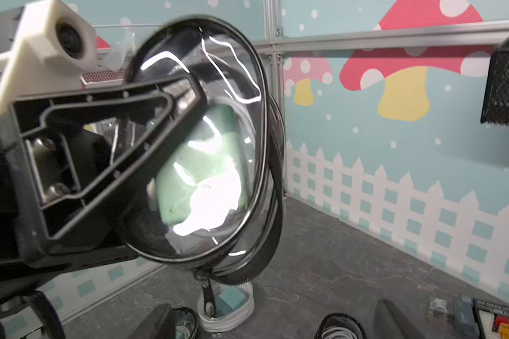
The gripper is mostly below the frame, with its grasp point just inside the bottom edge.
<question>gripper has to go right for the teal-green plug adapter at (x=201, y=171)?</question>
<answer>no</answer>
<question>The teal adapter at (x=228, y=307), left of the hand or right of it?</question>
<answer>Left, judging by the image.</answer>
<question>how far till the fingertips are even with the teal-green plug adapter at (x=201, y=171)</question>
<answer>1.8 in more.</answer>
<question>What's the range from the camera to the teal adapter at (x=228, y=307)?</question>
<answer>Around 19.0 in.</answer>
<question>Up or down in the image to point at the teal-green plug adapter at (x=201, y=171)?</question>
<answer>Needs to go up.</answer>
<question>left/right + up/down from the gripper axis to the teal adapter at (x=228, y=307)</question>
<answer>You'd move 3.0 in to the left and 13.1 in down.</answer>
